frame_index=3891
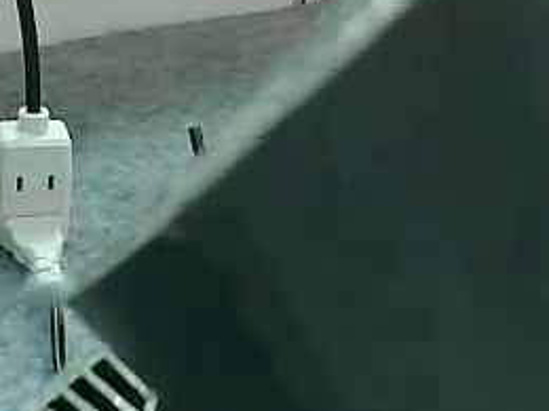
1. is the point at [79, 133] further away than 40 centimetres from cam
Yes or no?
yes
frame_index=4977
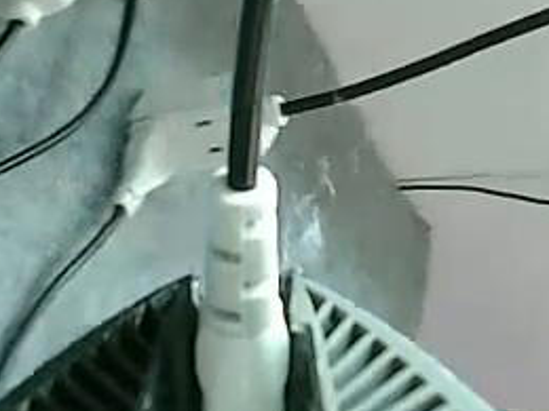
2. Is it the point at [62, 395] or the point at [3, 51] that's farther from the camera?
the point at [3, 51]
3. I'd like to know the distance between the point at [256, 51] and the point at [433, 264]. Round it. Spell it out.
sixty-eight centimetres
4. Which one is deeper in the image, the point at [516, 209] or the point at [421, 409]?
the point at [516, 209]
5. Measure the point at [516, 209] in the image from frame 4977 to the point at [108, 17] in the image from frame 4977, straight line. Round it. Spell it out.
forty-one centimetres
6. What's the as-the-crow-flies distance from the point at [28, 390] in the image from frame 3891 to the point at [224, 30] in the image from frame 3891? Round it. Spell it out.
thirty-seven centimetres
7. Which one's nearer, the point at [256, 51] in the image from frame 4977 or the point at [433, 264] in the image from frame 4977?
the point at [256, 51] in the image from frame 4977
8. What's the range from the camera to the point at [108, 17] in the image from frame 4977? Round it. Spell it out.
thirty-seven centimetres
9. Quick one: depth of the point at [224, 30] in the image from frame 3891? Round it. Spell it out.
sixty-four centimetres
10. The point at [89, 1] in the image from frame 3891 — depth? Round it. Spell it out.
fifty-six centimetres
